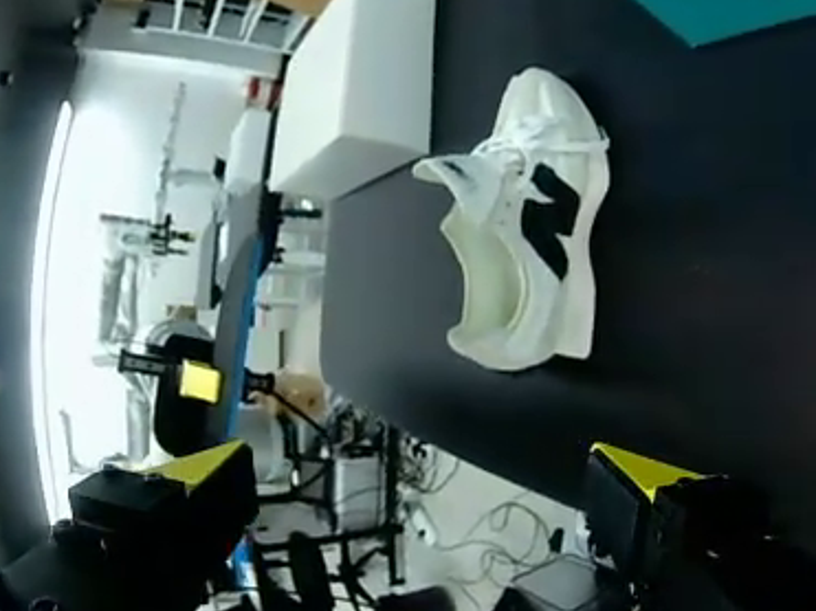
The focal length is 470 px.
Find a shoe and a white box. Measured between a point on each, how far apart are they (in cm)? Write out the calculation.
Shoe: pixel (531, 187), depth ≈ 37.7 cm
White box: pixel (355, 108), depth ≈ 58.4 cm
Gap in the image plane ≈ 23.8 cm
Depth gap = 58.4 - 37.7 = 20.7 cm
Straight-line distance = √(gap in the image plane² + depth gap²) = √(23.8² + 20.7²) = 31.5 cm
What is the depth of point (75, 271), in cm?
365.1
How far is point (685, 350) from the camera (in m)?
0.318
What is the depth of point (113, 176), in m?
3.802
